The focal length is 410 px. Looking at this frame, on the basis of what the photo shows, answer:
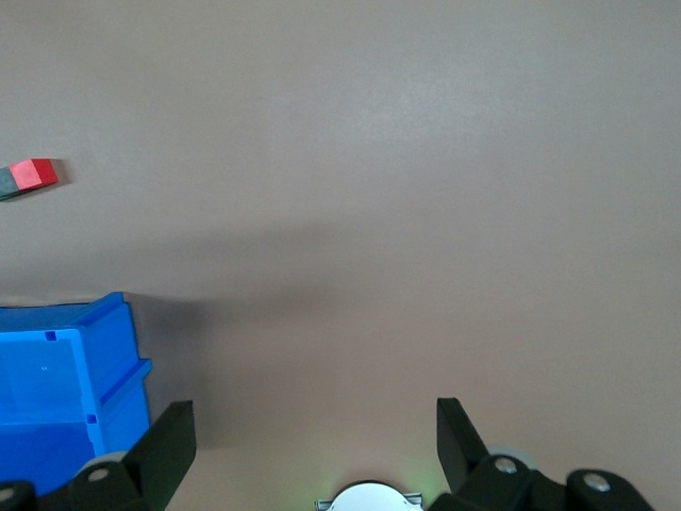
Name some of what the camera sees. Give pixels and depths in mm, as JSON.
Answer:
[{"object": "bin", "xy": [64, 373], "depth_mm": 672}, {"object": "red cube", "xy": [34, 172], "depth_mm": 560}]

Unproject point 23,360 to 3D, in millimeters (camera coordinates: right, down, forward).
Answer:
(-524, 169, 669)

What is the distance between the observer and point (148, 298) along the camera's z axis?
0.645 meters

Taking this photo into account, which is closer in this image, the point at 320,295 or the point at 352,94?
the point at 352,94

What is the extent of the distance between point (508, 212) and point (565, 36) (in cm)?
24.0

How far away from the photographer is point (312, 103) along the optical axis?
56.9 centimetres

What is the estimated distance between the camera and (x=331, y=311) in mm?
640

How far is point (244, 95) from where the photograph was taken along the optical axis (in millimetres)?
570

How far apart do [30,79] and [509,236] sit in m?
0.719

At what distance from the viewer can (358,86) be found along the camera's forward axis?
562 mm

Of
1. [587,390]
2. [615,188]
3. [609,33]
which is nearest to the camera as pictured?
[609,33]

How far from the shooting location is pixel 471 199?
0.593 meters

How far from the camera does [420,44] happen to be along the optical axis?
547 mm

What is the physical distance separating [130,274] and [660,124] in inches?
31.42

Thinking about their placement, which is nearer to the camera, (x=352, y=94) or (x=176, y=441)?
(x=176, y=441)

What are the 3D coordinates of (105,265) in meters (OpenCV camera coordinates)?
(-0.368, 0.013, 0.634)

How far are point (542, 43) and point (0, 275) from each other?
86.9 cm

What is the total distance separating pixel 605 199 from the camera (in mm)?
587
